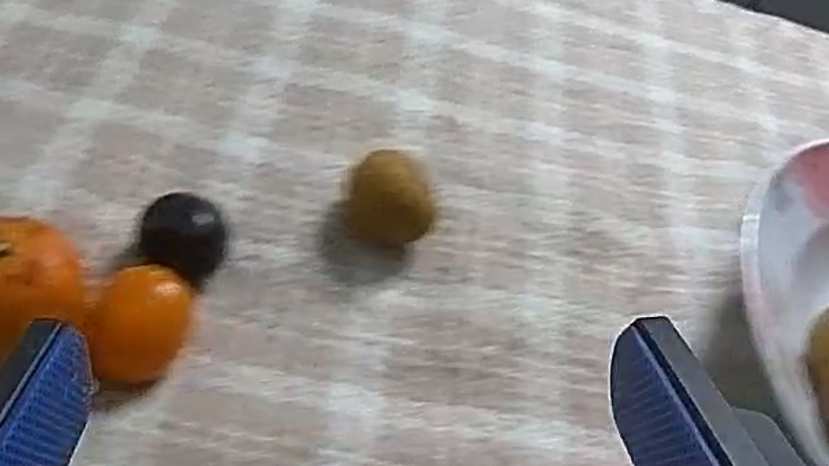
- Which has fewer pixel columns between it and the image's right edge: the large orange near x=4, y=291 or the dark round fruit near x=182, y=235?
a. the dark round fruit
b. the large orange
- a
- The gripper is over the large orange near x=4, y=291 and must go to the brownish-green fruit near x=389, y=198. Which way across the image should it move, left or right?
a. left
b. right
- b
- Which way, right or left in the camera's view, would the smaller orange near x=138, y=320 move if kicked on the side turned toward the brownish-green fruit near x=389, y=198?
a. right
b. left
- b
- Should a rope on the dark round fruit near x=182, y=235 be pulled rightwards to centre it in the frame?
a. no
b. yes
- b
